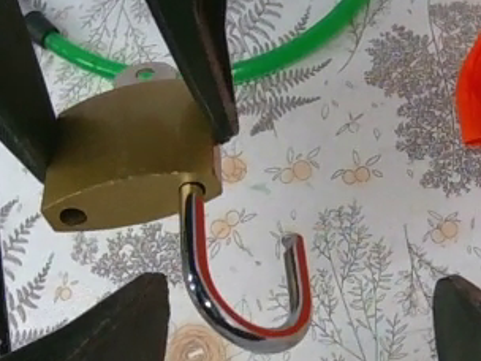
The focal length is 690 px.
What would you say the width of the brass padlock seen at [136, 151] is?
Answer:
46 millimetres
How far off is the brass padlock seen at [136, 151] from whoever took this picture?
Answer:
179 millimetres
